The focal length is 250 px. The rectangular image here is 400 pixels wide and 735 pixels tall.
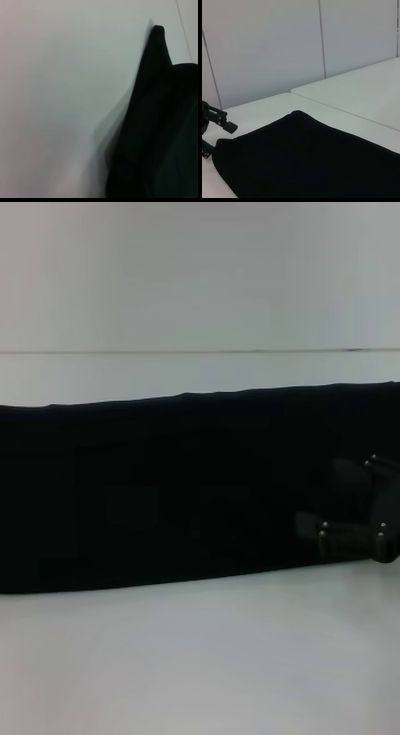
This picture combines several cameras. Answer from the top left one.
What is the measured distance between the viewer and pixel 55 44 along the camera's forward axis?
0.15 meters

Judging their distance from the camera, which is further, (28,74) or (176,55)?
(176,55)

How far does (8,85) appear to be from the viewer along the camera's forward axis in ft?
0.39

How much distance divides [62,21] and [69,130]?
0.215 ft

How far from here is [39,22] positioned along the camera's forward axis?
0.14 metres

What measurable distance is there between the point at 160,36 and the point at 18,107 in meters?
0.19

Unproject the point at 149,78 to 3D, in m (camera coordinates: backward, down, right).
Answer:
(-0.247, -0.020, 0.050)

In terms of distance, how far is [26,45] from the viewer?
0.423 feet

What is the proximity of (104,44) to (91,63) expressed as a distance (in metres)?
0.03

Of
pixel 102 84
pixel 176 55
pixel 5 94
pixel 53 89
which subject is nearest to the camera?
pixel 5 94

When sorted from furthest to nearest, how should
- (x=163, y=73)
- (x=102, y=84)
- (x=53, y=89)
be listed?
(x=163, y=73)
(x=102, y=84)
(x=53, y=89)

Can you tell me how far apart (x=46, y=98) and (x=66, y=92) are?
0.02 metres

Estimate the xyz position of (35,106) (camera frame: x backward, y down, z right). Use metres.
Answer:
(-0.132, 0.004, -0.033)

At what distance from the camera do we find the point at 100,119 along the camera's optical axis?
181 millimetres

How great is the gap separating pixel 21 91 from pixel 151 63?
15.9 centimetres

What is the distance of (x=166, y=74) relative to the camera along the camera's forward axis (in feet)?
0.86

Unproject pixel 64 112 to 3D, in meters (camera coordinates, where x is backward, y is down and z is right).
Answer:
(-0.150, 0.008, -0.021)

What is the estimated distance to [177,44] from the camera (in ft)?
1.12

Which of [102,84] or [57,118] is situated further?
[102,84]

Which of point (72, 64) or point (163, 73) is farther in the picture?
point (163, 73)

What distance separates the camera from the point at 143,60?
0.801 ft

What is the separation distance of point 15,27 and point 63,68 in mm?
37

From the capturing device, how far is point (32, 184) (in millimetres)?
128
